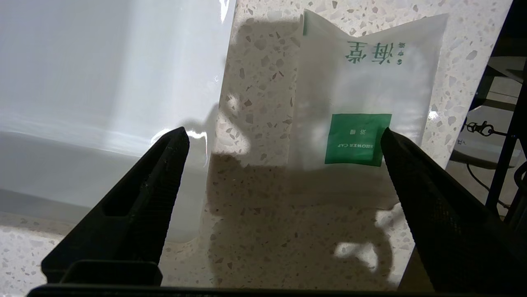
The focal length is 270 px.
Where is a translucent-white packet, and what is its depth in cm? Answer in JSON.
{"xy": [367, 74], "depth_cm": 11.5}
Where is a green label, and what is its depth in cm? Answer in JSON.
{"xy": [357, 128], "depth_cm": 13.0}
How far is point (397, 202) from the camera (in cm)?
15.1
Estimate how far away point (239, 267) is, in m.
0.163
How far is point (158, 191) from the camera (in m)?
0.093
